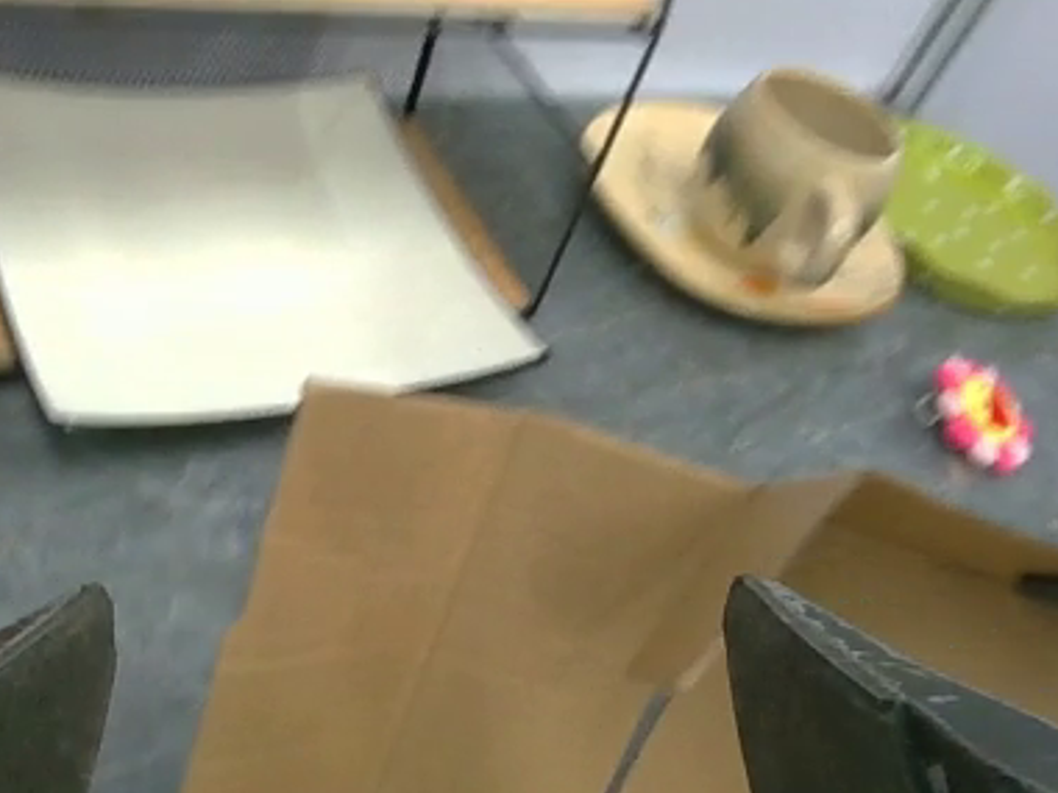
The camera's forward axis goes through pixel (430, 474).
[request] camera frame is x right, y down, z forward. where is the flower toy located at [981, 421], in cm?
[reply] 29.0, -2.8, 57.2
